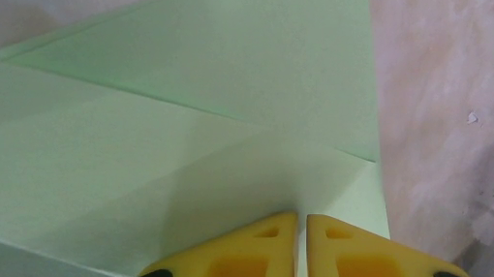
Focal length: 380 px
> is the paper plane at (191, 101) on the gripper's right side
No
